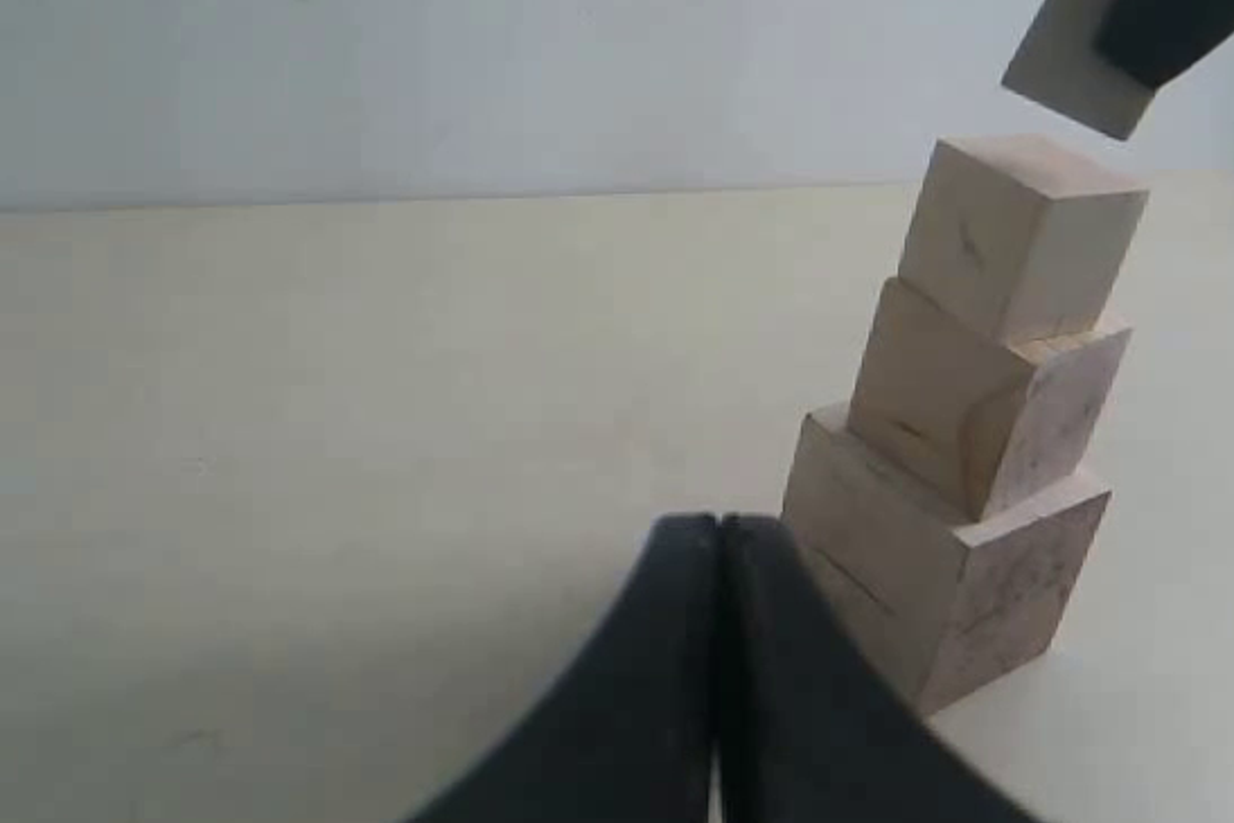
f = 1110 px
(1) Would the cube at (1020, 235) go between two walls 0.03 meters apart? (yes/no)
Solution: no
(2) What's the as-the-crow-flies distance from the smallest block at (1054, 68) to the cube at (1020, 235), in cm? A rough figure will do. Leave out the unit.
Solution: 5
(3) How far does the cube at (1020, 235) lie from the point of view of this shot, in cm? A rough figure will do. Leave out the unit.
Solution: 33
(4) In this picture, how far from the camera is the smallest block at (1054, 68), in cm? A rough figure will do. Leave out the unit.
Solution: 32
